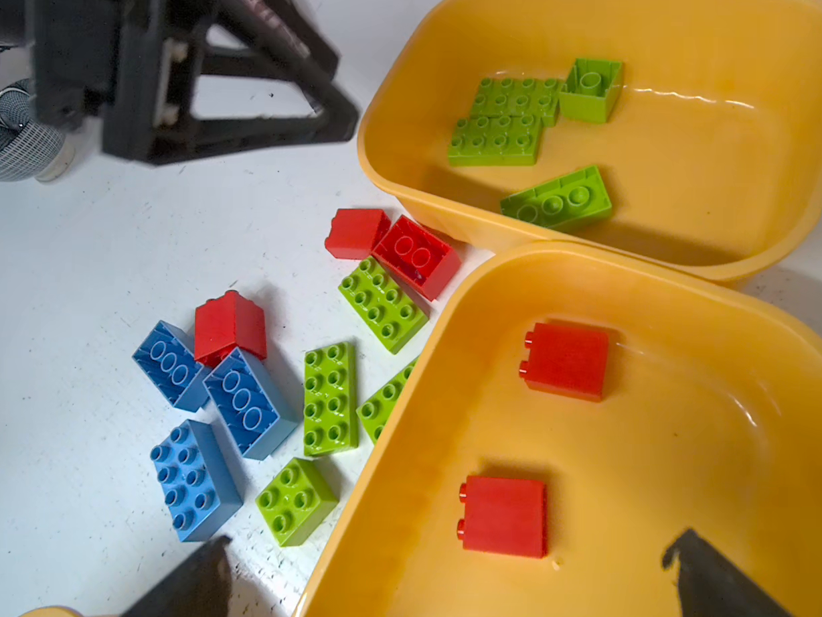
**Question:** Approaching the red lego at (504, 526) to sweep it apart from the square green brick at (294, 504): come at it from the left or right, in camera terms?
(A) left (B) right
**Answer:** A

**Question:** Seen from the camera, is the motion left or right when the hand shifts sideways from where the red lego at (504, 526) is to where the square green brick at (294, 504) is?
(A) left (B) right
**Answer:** A

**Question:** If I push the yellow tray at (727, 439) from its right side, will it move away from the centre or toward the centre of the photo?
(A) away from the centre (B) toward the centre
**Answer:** B

